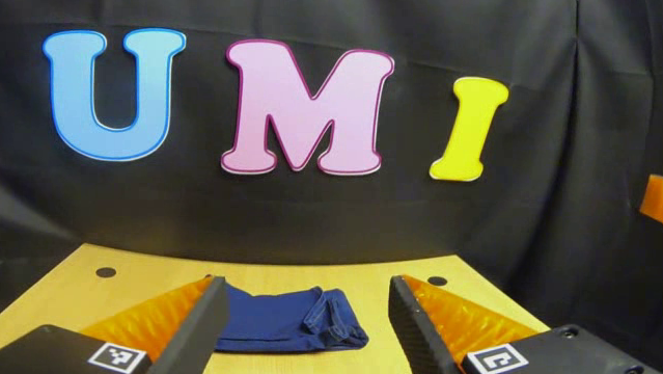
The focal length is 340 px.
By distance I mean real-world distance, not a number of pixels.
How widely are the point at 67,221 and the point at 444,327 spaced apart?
3.118ft

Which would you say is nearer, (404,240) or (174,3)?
(174,3)

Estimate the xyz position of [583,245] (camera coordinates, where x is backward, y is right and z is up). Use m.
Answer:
(-0.882, 0.843, -0.272)

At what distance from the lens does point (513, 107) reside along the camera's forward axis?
86.3 cm

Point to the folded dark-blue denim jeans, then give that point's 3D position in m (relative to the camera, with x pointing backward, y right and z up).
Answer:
(289, 320), at (-0.646, -0.082, -0.318)

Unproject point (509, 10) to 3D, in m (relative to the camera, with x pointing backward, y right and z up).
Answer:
(-0.761, 0.542, 0.559)

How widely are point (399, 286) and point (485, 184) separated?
2.928 ft

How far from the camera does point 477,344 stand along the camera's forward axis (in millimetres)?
87

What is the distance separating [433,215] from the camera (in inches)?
35.58

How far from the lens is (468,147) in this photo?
84.7 cm

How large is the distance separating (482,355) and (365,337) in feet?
1.99

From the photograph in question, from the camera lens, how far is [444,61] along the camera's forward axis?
0.75m

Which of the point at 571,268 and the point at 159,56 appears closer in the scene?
the point at 159,56

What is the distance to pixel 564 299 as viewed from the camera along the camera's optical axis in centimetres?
91.3

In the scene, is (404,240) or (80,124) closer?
(80,124)

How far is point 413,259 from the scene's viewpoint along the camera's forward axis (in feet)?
3.13

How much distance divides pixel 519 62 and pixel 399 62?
415mm

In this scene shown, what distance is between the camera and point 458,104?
2.622 ft
